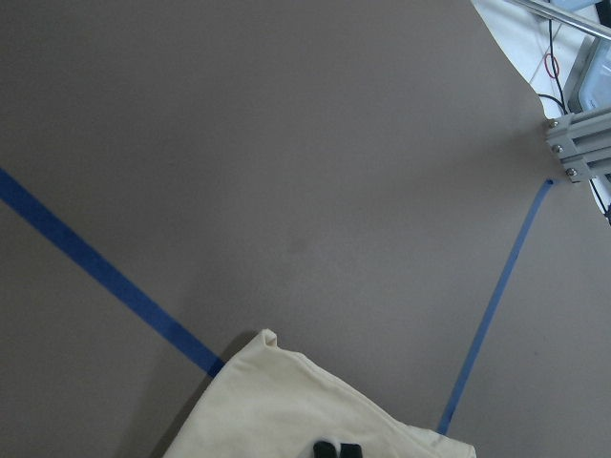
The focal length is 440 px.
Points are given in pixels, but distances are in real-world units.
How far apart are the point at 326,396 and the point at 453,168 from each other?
0.709 ft

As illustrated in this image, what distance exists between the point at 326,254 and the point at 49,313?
0.510ft

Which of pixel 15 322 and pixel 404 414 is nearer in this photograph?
pixel 15 322

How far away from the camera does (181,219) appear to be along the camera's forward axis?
23.9 centimetres

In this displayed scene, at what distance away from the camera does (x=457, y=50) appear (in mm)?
400

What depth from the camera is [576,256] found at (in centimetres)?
46.3

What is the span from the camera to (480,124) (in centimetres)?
40.2

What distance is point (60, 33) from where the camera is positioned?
0.221m

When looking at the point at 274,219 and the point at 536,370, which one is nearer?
the point at 274,219

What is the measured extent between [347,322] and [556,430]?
0.847 ft

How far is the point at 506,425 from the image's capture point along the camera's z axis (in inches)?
14.03

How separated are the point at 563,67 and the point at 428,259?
1.949ft

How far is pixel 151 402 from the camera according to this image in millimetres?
219

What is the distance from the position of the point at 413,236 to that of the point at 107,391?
22.7 centimetres

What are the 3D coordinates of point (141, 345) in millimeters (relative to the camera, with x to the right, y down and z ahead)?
(-81, 57, 220)

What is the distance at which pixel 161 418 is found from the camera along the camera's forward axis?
22.0 cm

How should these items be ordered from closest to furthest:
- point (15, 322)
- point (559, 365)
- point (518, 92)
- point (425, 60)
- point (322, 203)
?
1. point (15, 322)
2. point (322, 203)
3. point (425, 60)
4. point (559, 365)
5. point (518, 92)

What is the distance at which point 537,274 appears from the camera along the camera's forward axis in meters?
0.419

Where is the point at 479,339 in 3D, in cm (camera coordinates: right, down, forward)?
(14.0, 8.7, 35.8)

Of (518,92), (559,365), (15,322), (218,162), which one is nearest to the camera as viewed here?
(15,322)

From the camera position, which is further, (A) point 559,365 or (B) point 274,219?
(A) point 559,365

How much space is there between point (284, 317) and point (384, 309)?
3.08 inches

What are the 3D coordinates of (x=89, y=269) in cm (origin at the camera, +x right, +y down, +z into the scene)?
(-10.4, 1.8, 21.2)
